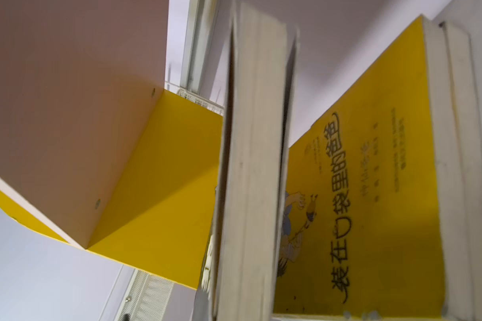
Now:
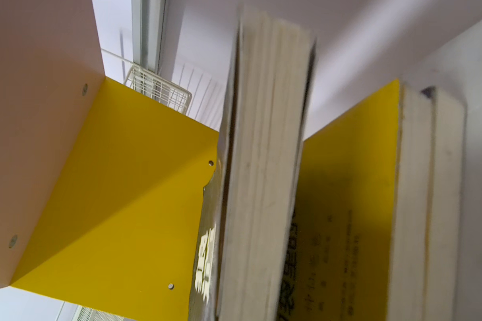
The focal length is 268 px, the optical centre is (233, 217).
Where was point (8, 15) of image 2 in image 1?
[135, 9]
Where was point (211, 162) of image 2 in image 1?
hidden
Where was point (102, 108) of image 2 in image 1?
[162, 112]
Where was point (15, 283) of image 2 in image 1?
[91, 248]
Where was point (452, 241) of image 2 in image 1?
[474, 112]
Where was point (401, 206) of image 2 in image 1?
[430, 86]
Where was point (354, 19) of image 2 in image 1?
[366, 33]
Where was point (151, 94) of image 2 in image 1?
hidden
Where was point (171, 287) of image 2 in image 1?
hidden
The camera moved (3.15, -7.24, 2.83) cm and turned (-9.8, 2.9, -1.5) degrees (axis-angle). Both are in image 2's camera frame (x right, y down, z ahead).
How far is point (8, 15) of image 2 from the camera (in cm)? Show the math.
In image 1: (135, 9)
Lens distortion: small, but non-square pixels can throw off triangulation
Estimated depth ≈ 11.9 cm
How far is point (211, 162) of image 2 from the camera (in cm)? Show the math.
In image 1: hidden, so can't triangulate
Estimated depth ≈ 29.5 cm
